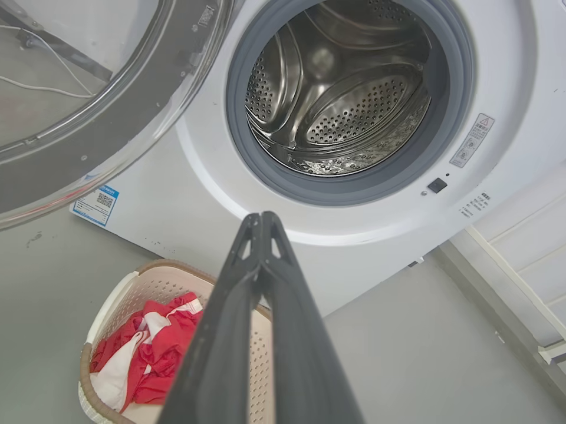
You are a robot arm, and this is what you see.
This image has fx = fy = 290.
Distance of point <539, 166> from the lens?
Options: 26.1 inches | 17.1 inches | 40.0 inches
17.1 inches
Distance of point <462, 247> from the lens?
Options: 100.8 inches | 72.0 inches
72.0 inches
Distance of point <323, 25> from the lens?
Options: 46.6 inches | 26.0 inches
26.0 inches
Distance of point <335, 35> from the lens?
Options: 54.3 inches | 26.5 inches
26.5 inches
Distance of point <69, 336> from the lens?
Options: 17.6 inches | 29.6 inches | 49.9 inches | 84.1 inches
17.6 inches
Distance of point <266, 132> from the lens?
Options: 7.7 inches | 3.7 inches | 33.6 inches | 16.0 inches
33.6 inches
